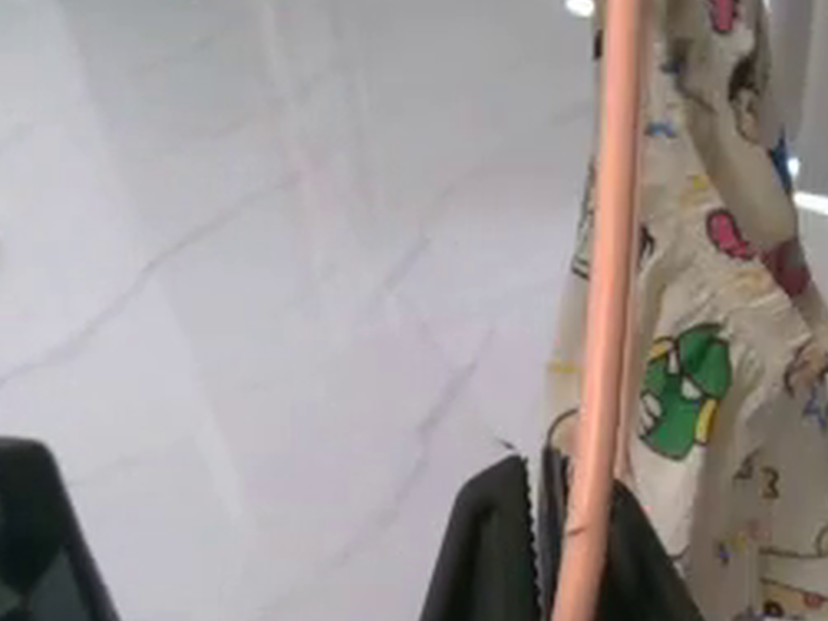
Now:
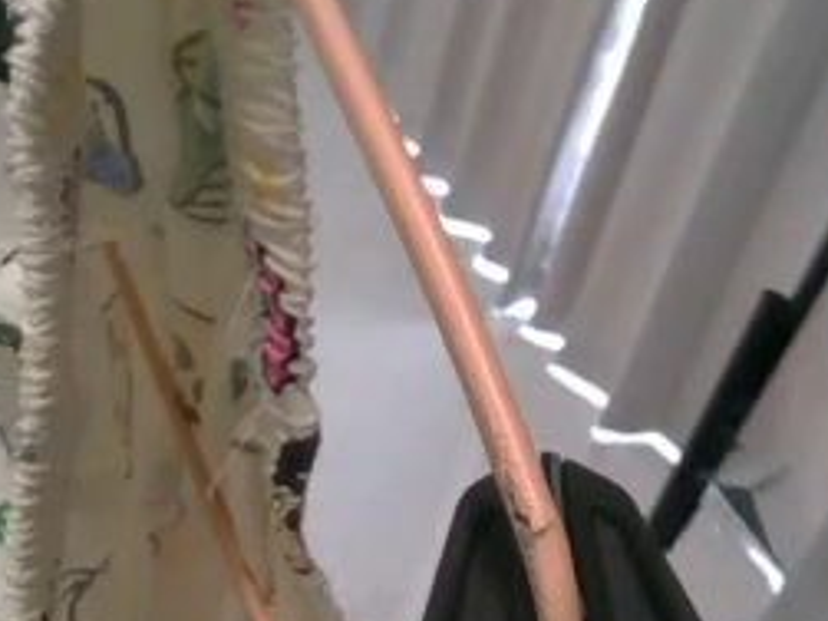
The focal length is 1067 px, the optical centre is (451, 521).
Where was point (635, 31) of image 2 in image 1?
out of view
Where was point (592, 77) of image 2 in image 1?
out of view
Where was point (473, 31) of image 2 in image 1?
out of view
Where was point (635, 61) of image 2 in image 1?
out of view
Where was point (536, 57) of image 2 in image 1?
out of view
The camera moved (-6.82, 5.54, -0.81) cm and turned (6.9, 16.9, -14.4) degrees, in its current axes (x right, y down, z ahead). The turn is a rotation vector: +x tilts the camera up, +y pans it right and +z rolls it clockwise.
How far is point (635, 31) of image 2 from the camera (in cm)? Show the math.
Match in image 1: out of view, so can't triangulate
Depth by eye ≈ 178.9 cm
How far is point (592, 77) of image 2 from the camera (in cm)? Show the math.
Match in image 1: out of view, so can't triangulate
Depth by eye ≈ 189.7 cm
